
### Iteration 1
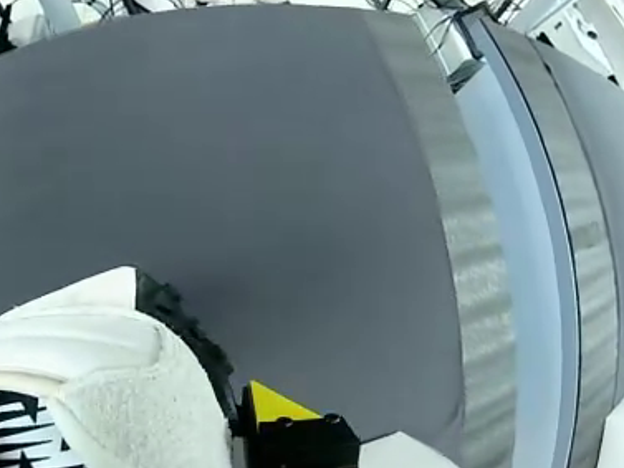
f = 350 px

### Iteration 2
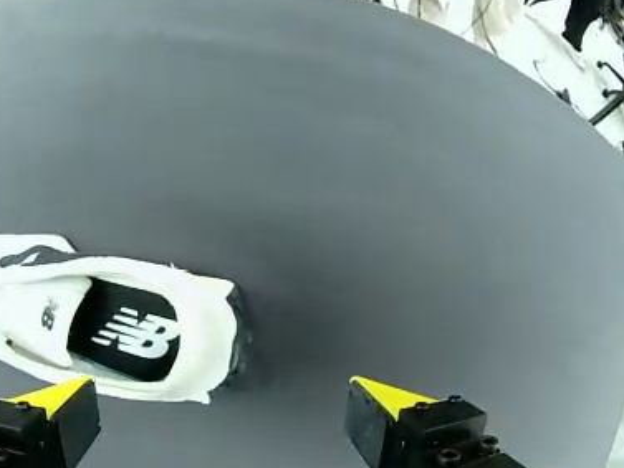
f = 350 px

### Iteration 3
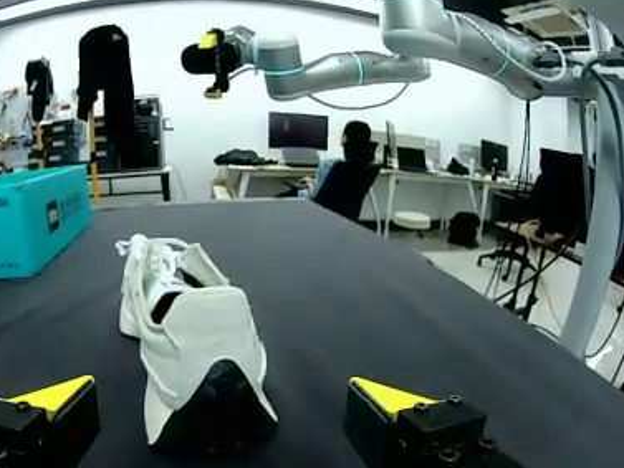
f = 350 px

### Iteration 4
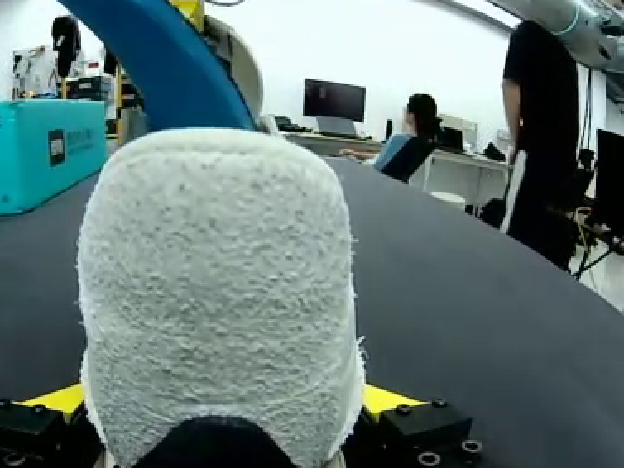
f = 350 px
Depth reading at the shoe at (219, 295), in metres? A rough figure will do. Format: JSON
{"value_m": 0.06}
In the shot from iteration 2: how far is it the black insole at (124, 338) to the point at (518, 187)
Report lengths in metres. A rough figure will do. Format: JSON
{"value_m": 0.38}
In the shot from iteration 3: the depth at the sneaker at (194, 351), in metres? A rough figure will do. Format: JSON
{"value_m": 0.17}
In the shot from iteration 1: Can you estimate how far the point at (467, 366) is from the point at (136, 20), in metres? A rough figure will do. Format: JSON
{"value_m": 0.73}
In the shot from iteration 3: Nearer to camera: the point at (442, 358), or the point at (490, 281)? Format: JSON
{"value": "point at (442, 358)"}
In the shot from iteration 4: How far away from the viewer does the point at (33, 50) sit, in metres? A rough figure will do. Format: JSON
{"value_m": 2.30}
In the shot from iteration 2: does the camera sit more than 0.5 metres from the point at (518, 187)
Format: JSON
{"value": false}
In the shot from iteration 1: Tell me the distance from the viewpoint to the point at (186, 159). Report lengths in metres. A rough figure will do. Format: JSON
{"value_m": 0.40}
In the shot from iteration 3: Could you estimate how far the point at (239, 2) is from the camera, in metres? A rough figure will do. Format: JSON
{"value_m": 2.94}
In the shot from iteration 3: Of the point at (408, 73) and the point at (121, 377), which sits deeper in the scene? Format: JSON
{"value": "point at (408, 73)"}
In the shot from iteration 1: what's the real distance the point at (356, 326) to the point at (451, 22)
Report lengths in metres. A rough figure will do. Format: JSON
{"value_m": 1.51}
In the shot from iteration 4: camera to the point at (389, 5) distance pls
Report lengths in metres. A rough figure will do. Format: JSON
{"value_m": 3.05}
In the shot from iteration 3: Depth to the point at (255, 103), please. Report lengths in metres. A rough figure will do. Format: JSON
{"value_m": 3.22}
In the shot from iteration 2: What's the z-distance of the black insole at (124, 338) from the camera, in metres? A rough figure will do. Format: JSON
{"value_m": 0.18}
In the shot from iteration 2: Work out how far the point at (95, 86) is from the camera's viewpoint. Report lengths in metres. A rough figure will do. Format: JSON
{"value_m": 0.29}
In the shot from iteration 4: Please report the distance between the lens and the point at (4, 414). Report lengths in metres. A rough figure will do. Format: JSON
{"value_m": 0.05}
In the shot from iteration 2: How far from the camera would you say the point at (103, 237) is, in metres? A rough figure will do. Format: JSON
{"value_m": 0.25}
